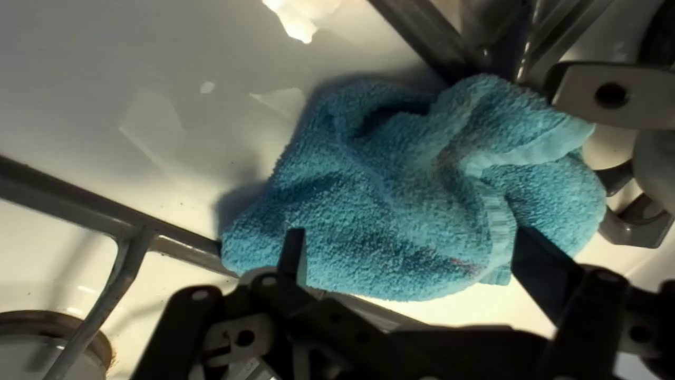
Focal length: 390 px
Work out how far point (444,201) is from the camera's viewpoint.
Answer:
17.2 centimetres
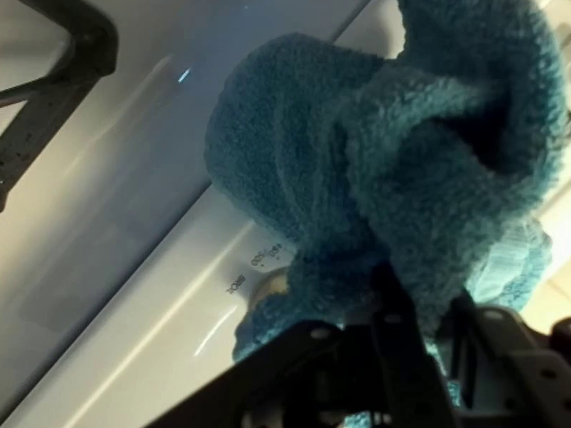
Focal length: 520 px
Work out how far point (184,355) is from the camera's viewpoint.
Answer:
31.2 centimetres
